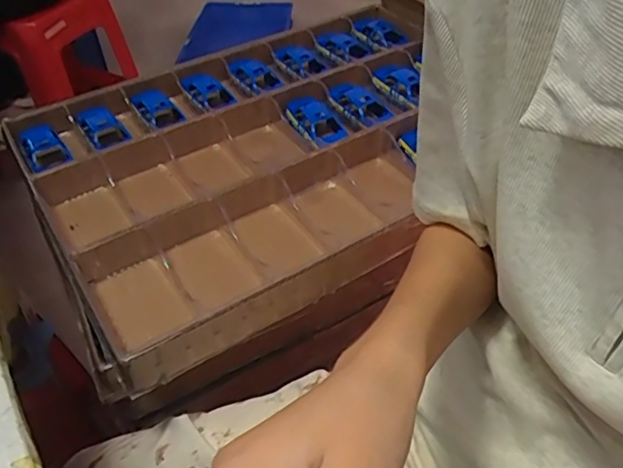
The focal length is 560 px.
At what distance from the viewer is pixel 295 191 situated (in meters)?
0.69

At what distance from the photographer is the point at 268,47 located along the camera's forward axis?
927 mm

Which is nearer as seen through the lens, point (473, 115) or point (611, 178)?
point (611, 178)

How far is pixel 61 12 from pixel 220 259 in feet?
3.79

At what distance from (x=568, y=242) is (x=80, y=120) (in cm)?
69.5

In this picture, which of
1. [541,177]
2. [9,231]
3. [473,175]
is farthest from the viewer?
[9,231]

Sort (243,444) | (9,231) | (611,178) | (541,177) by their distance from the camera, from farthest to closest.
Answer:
(9,231), (541,177), (611,178), (243,444)

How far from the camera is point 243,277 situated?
689mm

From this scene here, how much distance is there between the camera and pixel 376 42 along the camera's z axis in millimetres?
989

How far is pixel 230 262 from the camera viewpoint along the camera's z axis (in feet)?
2.22

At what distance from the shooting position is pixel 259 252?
2.213 feet

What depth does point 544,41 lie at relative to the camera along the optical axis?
10.19 inches

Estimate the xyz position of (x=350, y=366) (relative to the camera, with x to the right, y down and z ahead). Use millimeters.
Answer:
(17, 57, 239)

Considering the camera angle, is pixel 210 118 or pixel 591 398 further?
pixel 210 118

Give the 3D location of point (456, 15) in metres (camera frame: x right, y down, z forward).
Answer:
(0.077, -0.116, 0.296)

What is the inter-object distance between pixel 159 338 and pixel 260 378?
0.21 meters

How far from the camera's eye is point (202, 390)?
0.63 metres

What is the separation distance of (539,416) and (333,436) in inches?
8.43

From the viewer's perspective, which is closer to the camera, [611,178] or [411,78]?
[611,178]

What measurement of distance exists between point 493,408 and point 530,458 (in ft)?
0.13

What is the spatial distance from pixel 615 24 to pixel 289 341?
0.53 meters

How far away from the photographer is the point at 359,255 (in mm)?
596

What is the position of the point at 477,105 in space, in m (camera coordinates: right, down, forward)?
(0.089, -0.069, 0.300)
